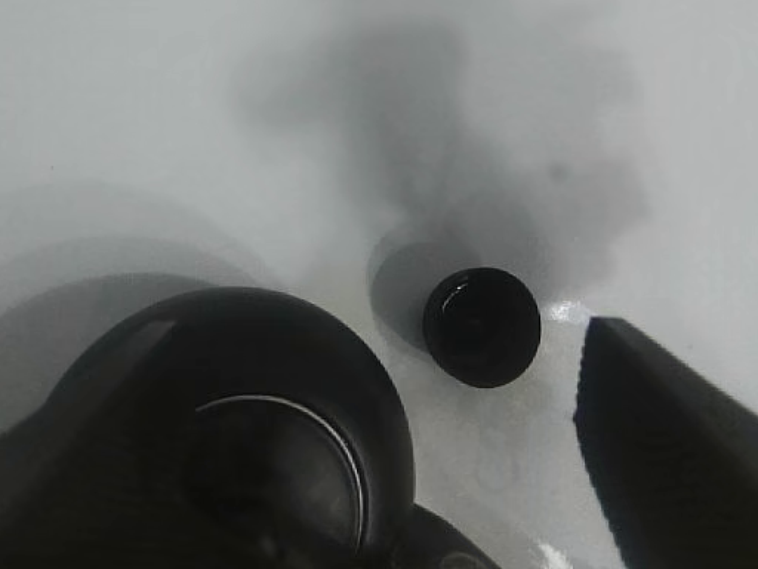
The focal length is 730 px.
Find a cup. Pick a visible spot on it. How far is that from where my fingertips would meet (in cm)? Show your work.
Where the fingertips would meet: pixel (381, 373), depth ≈ 12.1 cm
Cup: pixel (483, 326), depth ≈ 34.9 cm
Forward = object depth − fingertip depth = 34.9 − 12.1 = 22.8 cm
Right of the fingertips ≈ 4.8 cm
Down from the fingertips ≈ 3.8 cm
Distance = √(forward² + right² + down²) = √(22.8² + 4.8² + 3.8²) = 23.6 cm
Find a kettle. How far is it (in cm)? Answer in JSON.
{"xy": [250, 421], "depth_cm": 24.2}
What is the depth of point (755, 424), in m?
0.09
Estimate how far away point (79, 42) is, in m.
0.33
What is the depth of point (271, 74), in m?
0.35
